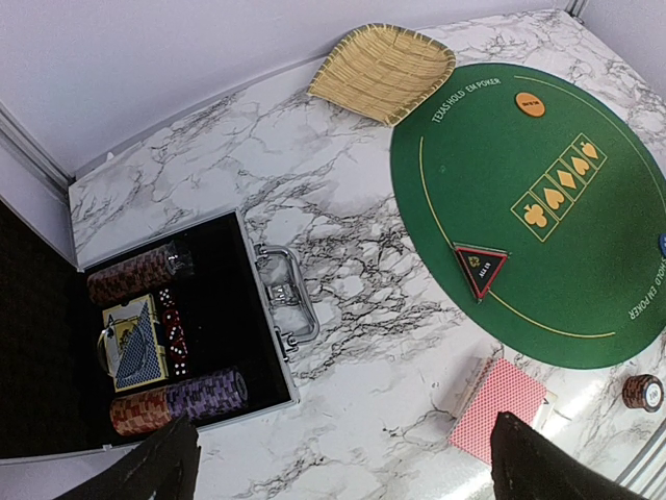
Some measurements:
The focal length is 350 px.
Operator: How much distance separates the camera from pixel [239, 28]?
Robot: 40.1 centimeters
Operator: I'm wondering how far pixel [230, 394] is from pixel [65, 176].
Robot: 43.7 centimeters
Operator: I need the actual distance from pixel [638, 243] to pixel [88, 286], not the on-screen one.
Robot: 68.7 centimeters
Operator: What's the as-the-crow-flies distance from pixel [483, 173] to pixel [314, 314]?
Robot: 26.4 centimeters
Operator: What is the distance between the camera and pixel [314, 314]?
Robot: 34.0 centimeters
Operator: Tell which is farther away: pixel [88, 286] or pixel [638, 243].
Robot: pixel [638, 243]
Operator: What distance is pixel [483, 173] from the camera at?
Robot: 40.1 centimeters
